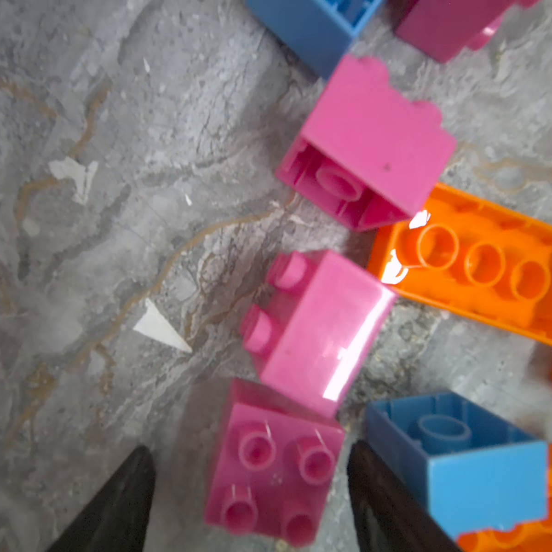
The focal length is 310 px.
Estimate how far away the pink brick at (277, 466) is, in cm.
7.9
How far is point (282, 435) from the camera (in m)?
0.082
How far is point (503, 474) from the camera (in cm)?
7.6
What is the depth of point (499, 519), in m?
0.077
